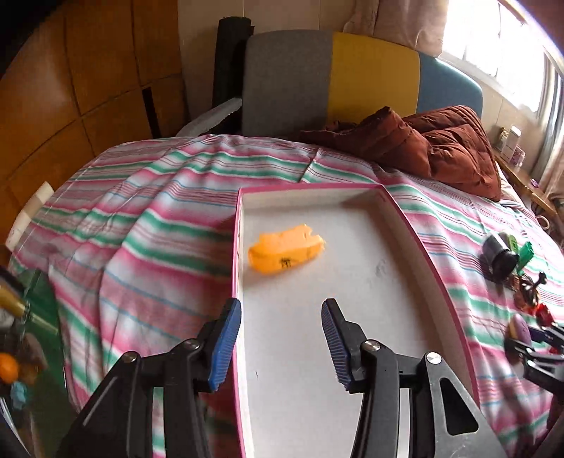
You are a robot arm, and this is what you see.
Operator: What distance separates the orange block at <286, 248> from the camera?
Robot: About 0.195 m
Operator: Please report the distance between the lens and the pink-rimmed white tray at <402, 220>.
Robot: About 0.222 m
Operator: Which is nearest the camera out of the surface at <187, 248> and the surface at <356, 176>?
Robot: The surface at <187, 248>
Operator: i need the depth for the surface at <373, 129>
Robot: About 0.313 m
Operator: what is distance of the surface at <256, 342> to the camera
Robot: About 0.163 m
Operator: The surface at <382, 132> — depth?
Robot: About 0.308 m
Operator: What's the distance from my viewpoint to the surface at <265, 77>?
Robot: About 0.712 m
